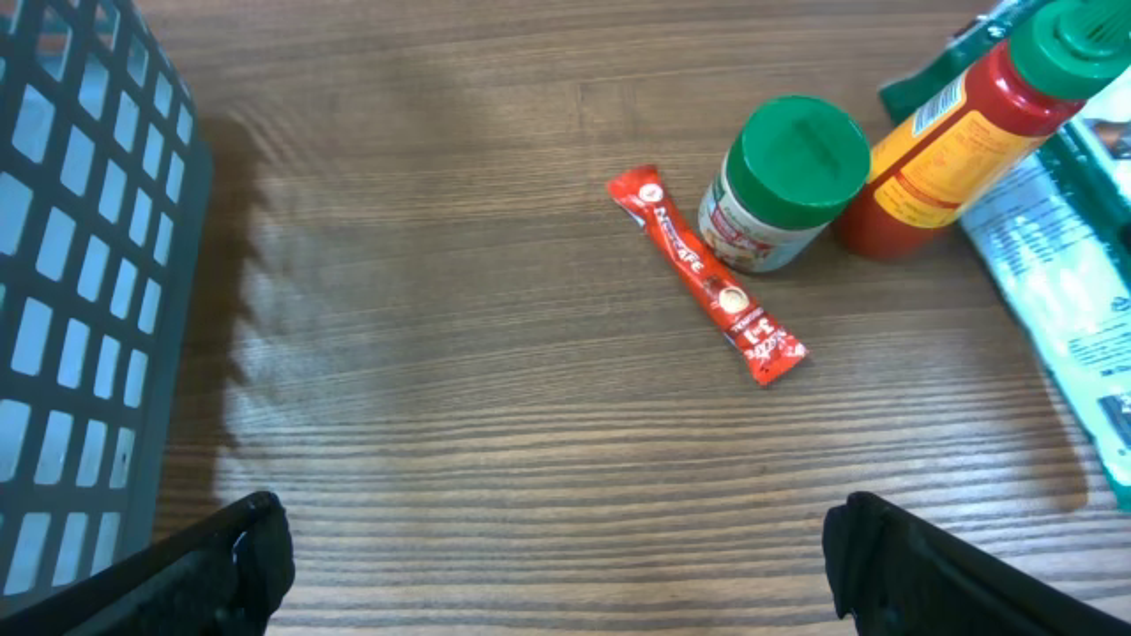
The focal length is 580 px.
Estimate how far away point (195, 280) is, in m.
0.340
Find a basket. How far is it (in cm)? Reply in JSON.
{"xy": [103, 151], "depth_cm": 24.1}
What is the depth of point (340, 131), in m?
0.376
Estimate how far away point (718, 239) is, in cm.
33.6
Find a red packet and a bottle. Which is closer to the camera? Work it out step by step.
Red packet: pixel (771, 350), depth: about 32.4 cm
Bottle: pixel (1018, 94), depth: about 24.1 cm
Comparison: 24.1 < 32.4
Closer to the camera: bottle
